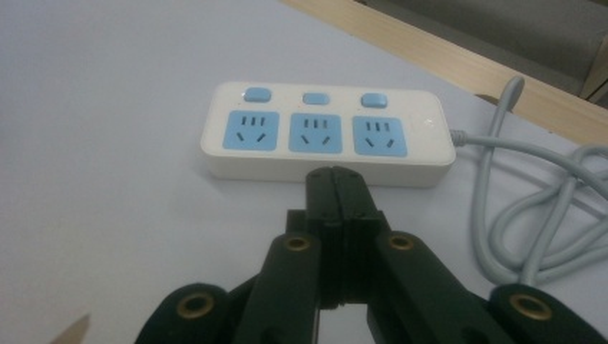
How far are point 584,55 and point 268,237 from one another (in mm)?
1986

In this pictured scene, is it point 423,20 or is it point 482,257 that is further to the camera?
point 423,20

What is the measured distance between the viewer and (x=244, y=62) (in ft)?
0.966

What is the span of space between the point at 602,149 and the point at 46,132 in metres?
0.430

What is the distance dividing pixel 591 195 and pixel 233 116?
0.858 feet

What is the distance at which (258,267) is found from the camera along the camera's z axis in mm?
187

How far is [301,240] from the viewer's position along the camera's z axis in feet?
0.244

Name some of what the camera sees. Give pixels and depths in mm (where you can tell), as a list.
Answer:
- power strip [326,136]: 205 mm
- looped cable [518,221]

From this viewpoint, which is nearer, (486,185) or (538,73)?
(486,185)

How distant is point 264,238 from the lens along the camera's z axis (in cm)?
19.7

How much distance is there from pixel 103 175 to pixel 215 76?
125mm

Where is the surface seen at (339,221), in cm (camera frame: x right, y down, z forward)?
(0.9, 1.3, 8.2)

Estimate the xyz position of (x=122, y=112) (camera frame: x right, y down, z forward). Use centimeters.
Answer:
(-14.7, -4.8, 25.2)

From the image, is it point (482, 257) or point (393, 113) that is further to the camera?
point (393, 113)

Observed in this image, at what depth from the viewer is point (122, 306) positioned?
0.172 m

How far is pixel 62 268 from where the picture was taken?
182 mm

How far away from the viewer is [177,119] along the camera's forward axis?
0.250m

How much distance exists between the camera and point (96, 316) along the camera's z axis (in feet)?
0.553
